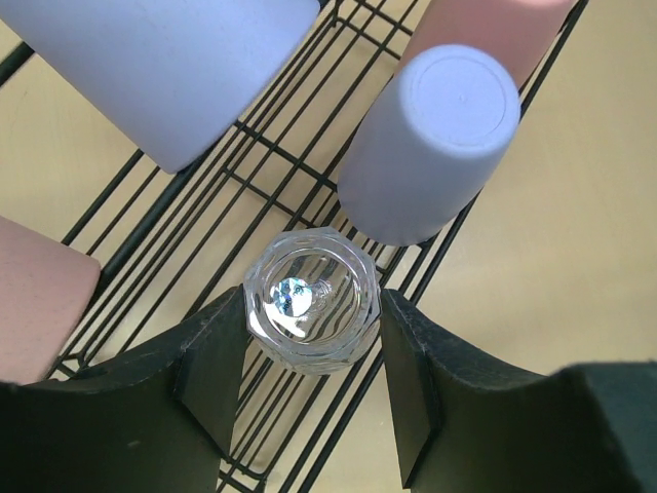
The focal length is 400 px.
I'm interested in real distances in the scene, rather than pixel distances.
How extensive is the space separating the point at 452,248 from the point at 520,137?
0.155m

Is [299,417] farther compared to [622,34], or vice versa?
[622,34]

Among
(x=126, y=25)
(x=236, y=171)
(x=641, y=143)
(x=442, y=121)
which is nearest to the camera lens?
(x=126, y=25)

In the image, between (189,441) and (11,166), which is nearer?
(189,441)

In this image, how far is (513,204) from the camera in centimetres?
42.7

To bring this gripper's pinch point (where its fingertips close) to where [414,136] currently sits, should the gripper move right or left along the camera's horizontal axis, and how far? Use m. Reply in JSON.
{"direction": "right", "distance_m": 0.040}

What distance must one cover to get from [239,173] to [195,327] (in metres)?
0.318

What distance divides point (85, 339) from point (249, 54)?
33.6 centimetres

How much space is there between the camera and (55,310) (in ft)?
0.364

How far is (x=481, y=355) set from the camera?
86mm

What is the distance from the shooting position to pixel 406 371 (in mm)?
105

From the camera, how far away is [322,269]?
138mm

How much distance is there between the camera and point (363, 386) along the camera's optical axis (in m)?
0.222

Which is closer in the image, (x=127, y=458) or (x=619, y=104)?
(x=127, y=458)

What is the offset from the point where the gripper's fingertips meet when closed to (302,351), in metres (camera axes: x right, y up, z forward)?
(-0.004, -0.017, -0.014)

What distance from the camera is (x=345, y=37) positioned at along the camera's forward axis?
0.441 m

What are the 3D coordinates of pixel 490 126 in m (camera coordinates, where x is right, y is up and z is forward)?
(0.065, 0.052, 0.165)

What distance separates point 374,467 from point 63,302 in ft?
1.079

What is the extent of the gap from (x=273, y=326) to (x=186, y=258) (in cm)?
27.5

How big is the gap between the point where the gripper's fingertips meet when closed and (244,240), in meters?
0.248

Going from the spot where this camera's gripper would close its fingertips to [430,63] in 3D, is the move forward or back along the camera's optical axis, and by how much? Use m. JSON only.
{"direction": "forward", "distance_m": 0.021}

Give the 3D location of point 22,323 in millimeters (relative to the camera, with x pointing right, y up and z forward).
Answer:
(-81, -18, 104)

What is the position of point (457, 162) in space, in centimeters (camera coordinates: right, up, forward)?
(5.2, 3.7, 16.6)

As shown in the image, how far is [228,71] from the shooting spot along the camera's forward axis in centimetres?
12.2

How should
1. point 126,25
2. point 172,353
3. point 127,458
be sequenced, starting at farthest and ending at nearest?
point 126,25, point 172,353, point 127,458

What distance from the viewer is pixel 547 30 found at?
19.1cm

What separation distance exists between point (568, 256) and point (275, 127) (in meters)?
0.336
